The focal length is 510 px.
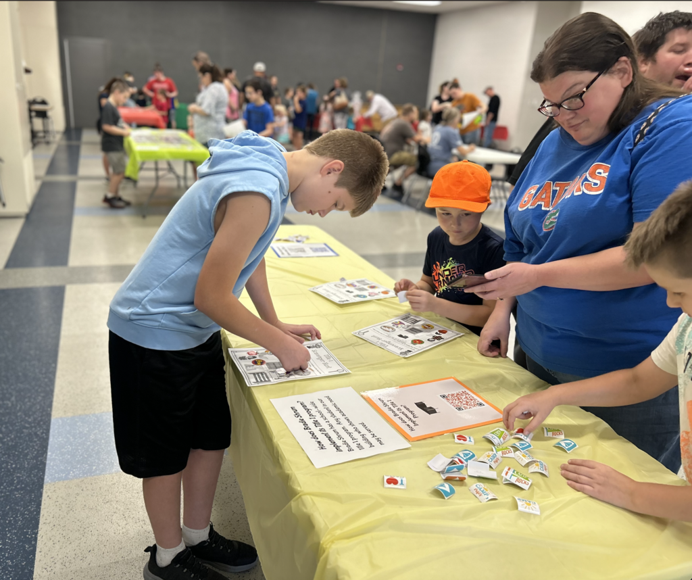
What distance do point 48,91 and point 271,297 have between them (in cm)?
1226

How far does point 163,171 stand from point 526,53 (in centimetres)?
832

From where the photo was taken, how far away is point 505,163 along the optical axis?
22.1ft

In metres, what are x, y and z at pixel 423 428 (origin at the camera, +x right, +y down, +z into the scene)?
(0.17, 0.30, 1.11)

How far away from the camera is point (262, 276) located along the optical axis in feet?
4.99

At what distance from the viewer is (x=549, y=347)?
128 centimetres

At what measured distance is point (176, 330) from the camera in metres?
1.18

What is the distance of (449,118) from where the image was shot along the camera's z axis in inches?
257

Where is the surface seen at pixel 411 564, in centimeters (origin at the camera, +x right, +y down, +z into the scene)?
(10, 41, 76)

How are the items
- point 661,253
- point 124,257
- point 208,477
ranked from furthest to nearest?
point 124,257 > point 208,477 > point 661,253

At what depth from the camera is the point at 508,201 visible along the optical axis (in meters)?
1.45

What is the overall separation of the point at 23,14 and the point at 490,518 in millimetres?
13690

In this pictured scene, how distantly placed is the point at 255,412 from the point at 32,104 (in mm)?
10690

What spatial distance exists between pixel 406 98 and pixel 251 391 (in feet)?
51.0

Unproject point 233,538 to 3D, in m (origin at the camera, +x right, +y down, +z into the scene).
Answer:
(-0.36, 0.79, 1.63)

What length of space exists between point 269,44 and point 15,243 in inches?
437

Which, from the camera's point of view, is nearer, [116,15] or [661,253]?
[661,253]

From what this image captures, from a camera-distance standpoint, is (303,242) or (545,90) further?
(303,242)

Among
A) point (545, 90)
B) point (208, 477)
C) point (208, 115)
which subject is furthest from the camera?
point (208, 115)

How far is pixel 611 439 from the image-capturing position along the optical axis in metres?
1.12

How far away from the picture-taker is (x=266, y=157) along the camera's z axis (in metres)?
1.13

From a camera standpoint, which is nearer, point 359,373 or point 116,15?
point 359,373

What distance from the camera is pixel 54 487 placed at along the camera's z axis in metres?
1.80
